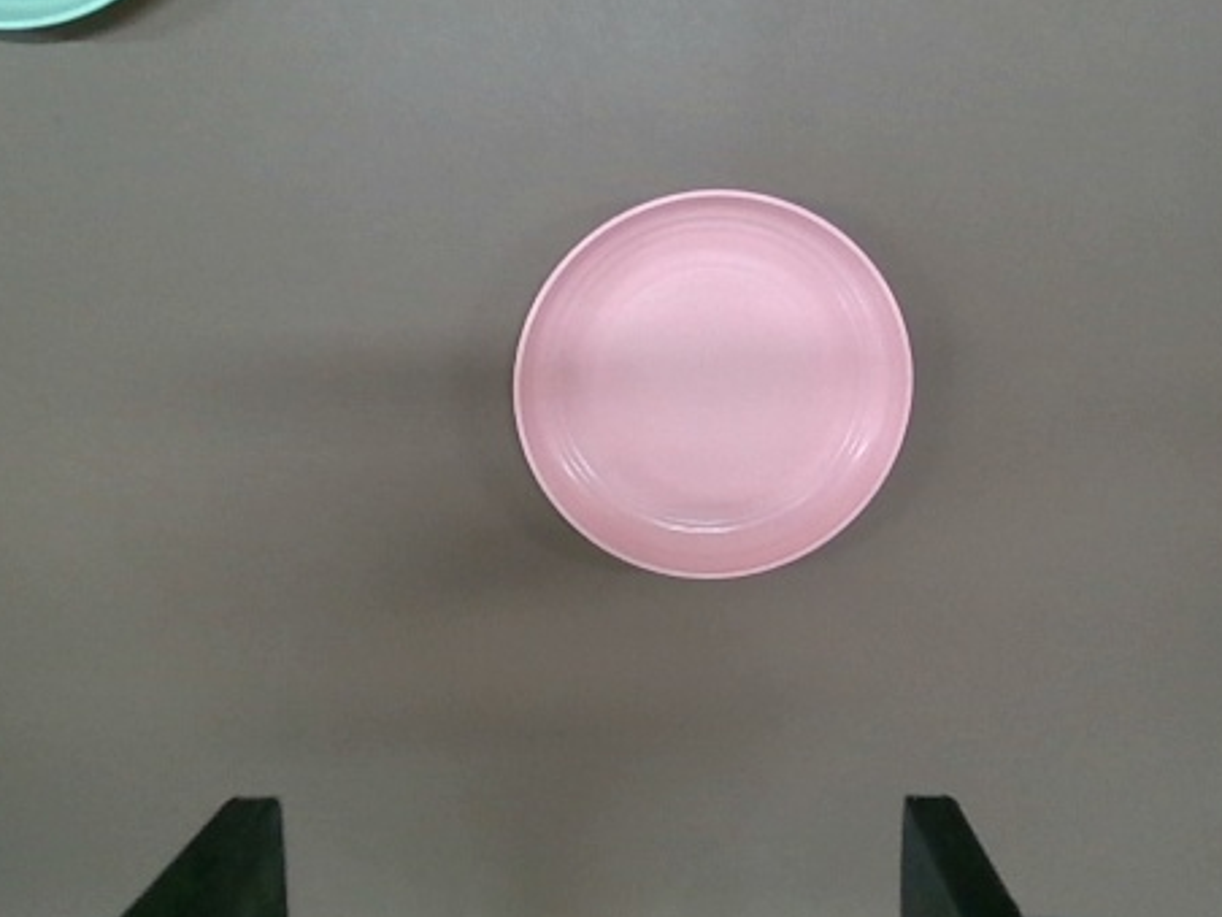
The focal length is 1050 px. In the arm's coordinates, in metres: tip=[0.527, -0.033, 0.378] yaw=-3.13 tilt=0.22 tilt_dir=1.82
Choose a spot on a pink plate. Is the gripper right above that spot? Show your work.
Pink plate: pixel (712, 358)
Going straight down, the gripper lands at: (601, 325)
Offset right in the picture ≈ 0.056 m
Offset up in the picture ≈ -0.019 m
Picture right, in the arm's axes = (cos(yaw), sin(yaw)) = (cos(-3.13), sin(-3.13)) = (-1.000, -0.012)
Picture up, in the arm's axes = (-sin(yaw), cos(yaw)) = (0.012, -1.000)
Move = offset right · picture right + offset up · picture up = 0.056 · (-1.000, -0.012) + (-0.019) · (0.012, -1.000) = (-0.056, 0.018) m
New position = tip + move = (0.527, -0.033) + (-0.056, 0.018) = (0.471, -0.015) m
Length of the move = √((-0.056)² + 0.018²) = 0.059 m
Lined up (within 0.02 m)? 0.059 ≥ 0.02, so no
